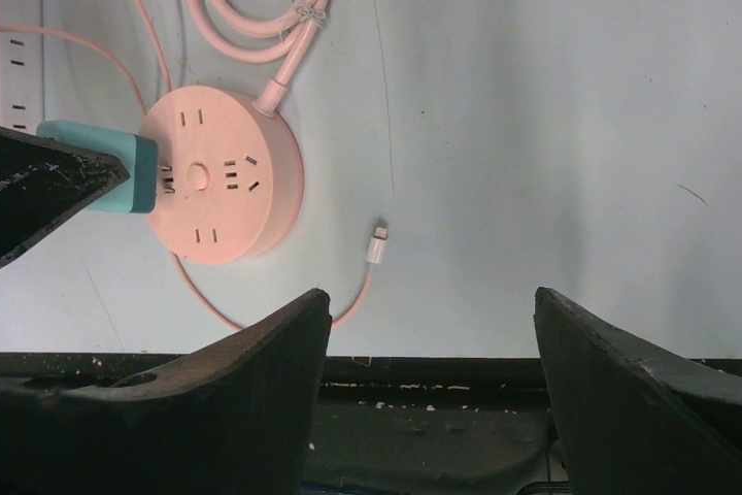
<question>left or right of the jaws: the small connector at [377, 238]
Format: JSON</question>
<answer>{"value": "left"}</answer>
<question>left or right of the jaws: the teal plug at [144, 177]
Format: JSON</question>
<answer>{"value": "left"}</answer>
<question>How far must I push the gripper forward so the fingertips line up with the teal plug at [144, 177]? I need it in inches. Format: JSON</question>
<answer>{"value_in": 3.8}</answer>
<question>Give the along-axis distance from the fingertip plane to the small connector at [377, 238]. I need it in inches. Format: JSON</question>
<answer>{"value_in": 3.1}</answer>
